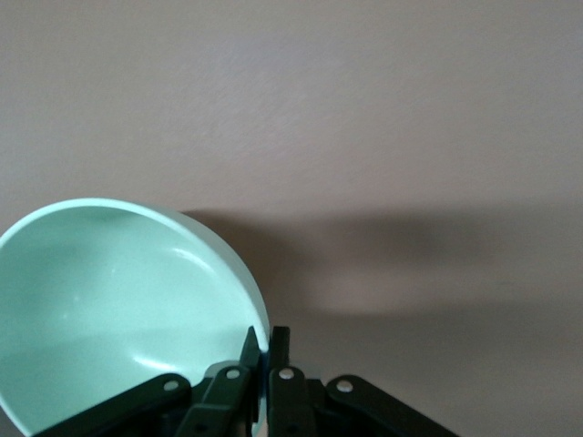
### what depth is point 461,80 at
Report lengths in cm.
I'd say 17.8 cm.

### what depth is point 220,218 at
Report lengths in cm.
I'd say 20.4 cm.

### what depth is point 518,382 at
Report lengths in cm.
I'd say 19.4 cm.

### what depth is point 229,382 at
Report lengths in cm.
I'd say 11.3 cm.

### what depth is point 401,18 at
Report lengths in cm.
I'd say 17.8 cm.

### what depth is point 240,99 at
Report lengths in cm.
I'd say 19.4 cm.

